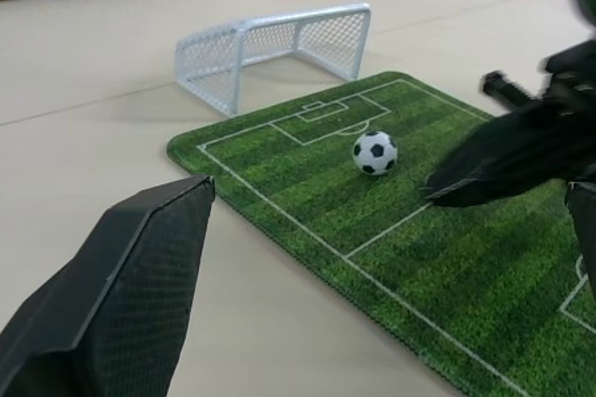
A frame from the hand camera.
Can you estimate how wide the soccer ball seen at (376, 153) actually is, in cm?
2 cm
